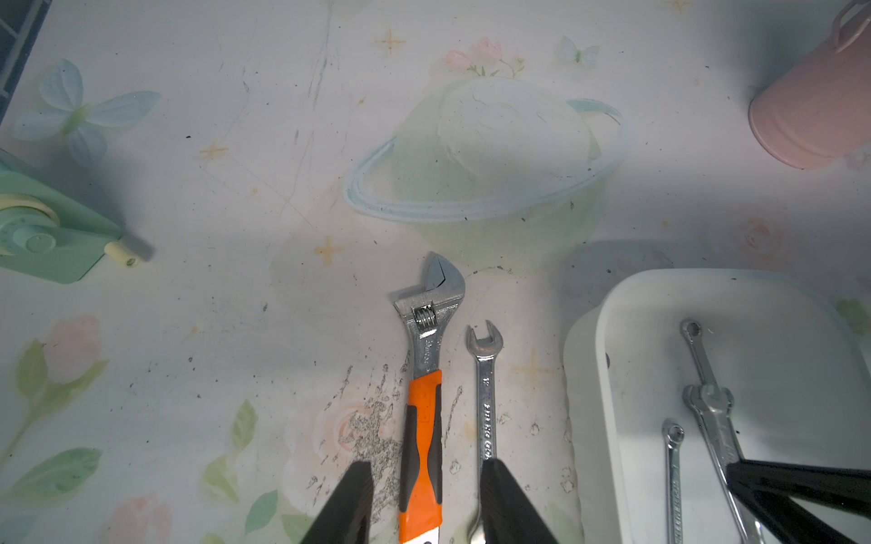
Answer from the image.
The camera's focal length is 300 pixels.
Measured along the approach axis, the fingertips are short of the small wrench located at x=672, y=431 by 0.094 m.
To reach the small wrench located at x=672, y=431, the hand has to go right.
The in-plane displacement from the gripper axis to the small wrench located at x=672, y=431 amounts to 0.183 m right and 0.101 m down.
